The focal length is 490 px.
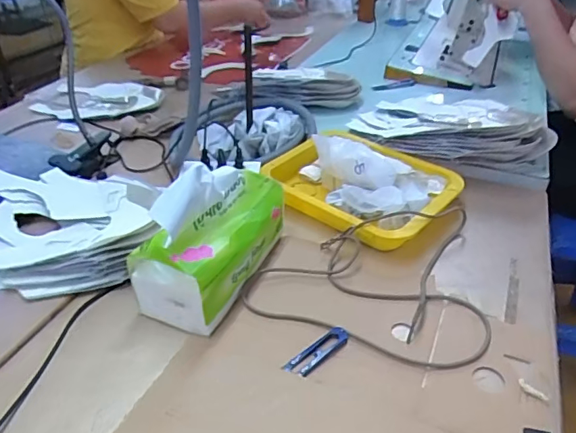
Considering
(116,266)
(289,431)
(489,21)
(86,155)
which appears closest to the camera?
(289,431)

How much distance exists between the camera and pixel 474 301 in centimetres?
56.3

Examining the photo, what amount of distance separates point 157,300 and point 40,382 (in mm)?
133

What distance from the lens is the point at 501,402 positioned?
460mm

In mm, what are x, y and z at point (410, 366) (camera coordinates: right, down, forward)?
(122, 150, 488)

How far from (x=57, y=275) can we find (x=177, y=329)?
16.5cm

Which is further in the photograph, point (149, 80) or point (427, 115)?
point (149, 80)

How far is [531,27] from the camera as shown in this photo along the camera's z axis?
1027 mm

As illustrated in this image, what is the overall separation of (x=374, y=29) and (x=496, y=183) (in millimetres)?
744

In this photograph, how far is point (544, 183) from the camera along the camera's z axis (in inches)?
28.92

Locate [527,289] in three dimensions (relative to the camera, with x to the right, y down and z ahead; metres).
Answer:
(0.287, 0.088, 0.584)

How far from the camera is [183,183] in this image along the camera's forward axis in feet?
1.579

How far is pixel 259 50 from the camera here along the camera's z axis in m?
1.261

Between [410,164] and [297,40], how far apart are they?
0.759 metres

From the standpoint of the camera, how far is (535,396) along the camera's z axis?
1.510 feet

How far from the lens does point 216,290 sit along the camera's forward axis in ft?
1.662

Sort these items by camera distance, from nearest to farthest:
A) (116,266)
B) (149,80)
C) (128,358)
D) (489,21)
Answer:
(128,358), (116,266), (489,21), (149,80)

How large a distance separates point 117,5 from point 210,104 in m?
0.508

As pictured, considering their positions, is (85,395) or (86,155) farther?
(86,155)

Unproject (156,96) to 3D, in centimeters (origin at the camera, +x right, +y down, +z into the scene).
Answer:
(-27.2, -24.8, 100.7)

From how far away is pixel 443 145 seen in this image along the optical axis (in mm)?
741

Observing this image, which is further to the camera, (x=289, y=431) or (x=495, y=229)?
(x=495, y=229)

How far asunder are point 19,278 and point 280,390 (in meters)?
0.341
